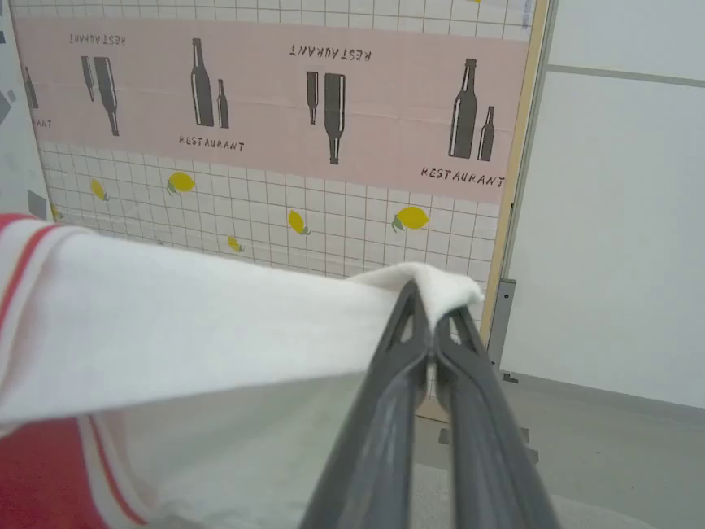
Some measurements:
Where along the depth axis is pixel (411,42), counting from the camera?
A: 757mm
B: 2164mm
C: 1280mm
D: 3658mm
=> A
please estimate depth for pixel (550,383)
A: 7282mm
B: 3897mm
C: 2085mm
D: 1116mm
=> D
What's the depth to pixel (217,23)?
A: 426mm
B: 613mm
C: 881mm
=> C
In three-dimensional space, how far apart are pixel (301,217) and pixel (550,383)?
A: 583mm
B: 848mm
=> B
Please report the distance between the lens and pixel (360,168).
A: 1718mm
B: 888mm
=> B
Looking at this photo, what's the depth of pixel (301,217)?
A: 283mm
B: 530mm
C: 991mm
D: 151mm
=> C
